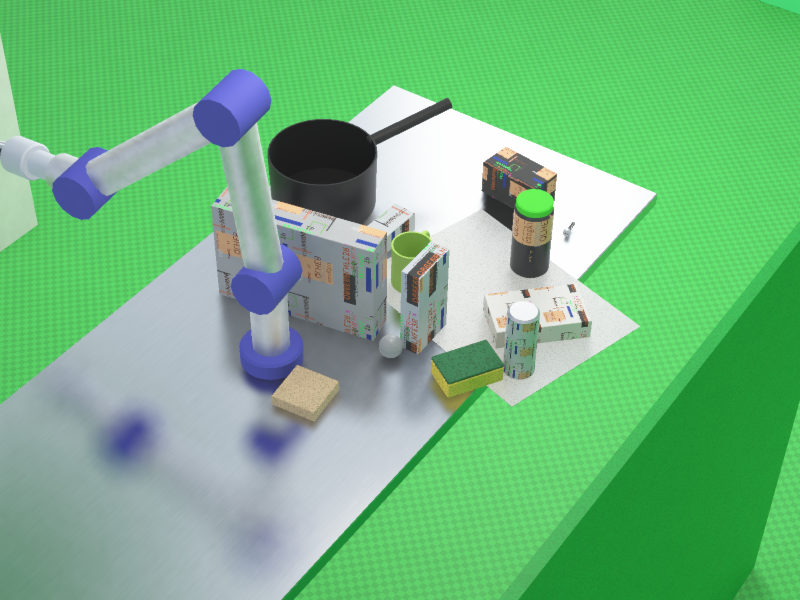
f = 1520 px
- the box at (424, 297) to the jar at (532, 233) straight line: 0.26m
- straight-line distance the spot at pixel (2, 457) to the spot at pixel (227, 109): 0.67m
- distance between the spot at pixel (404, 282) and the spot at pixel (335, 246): 0.13m
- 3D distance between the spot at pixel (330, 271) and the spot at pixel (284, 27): 2.54m
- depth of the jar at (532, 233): 2.61m
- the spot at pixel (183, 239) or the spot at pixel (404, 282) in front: the spot at pixel (404, 282)
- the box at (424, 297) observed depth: 2.47m
